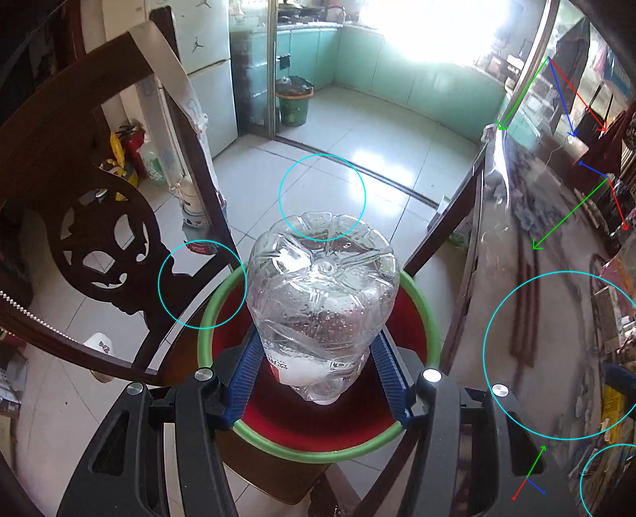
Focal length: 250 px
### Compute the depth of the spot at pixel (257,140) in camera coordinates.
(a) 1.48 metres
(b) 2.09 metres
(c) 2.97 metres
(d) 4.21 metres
a

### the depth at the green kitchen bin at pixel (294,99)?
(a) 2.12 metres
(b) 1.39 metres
b

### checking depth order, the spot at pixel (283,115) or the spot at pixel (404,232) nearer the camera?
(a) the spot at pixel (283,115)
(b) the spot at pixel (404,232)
b

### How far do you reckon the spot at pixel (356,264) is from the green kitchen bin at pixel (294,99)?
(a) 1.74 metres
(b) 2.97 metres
a

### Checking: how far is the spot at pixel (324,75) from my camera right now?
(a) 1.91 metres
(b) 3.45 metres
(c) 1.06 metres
a

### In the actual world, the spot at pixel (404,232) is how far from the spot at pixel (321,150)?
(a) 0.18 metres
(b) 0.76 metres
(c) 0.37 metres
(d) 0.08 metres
b

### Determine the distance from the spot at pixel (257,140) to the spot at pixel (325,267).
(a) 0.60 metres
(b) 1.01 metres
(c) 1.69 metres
c

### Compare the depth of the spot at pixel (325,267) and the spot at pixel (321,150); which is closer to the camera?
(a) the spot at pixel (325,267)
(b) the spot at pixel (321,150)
a

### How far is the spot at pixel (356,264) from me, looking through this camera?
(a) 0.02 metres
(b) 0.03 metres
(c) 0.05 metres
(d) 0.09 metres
d

